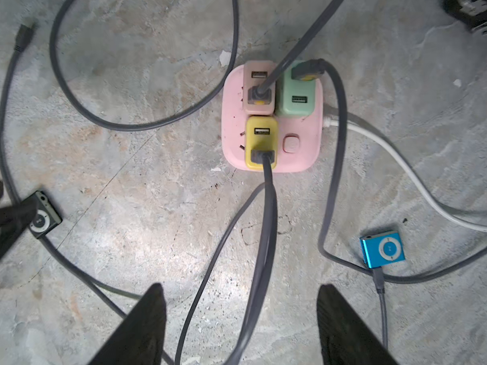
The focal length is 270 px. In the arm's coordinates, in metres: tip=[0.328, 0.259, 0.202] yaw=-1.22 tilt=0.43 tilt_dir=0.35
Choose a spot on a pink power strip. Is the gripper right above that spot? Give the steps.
Pink power strip: at (299, 132)
Spot straight below the gripper: (240, 191)
Gap right in the picture ≈ 0.057 m
Gap up in the picture ≈ 0.060 m
Picture right, in the arm's axes = (cos(yaw), sin(yaw)) = (cos(-1.22), sin(-1.22)) = (0.344, -0.939)
Picture up, in the arm's axes = (-sin(yaw), cos(yaw)) = (0.939, 0.344)
Move = gap right × picture right + gap up × picture up = 0.057 × (0.344, -0.939) + 0.060 × (0.939, 0.344) = (0.076, -0.033) m
Goal = tip + move = (0.328, 0.259) + (0.076, -0.033) = (0.404, 0.226) m
Distance to move = √(0.076² + (-0.033)²) = 0.083 m
Lined up (within 0.02 m)? 0.083 ≥ 0.02, so no
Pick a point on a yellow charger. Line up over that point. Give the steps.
Yellow charger: at (261, 127)
Spot straight below the gripper: (240, 191)
Gap right in the picture ≈ 0.017 m
Gap up in the picture ≈ 0.062 m
Picture right, in the arm's axes = (cos(yaw), sin(yaw)) = (cos(-1.22), sin(-1.22)) = (0.344, -0.939)
Picture up, in the arm's axes = (-sin(yaw), cos(yaw)) = (0.939, 0.344)
Move = gap right × picture right + gap up × picture up = 0.017 × (0.344, -0.939) + 0.062 × (0.939, 0.344) = (0.064, 0.005) m
Goal = tip + move = (0.328, 0.259) + (0.064, 0.005) = (0.392, 0.264) m
Distance to move = √(0.064² + 0.005²) = 0.064 m
Lined up before the move (within 0.02 m)? 0.064 ≥ 0.02, so no
